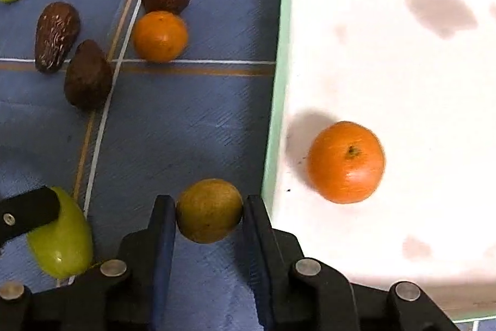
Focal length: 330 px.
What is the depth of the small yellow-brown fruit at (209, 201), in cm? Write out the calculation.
True span ≈ 2.4 cm
Endpoints: (209, 178), (209, 243)
Apparent span = 243 − 178 = 65 px
Depth = focal length × true span ÷ apparent span = 330 × 2.4 ÷ 65 = 12.2 cm
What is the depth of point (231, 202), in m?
0.11
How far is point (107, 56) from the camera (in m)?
0.23
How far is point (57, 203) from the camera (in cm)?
15.6
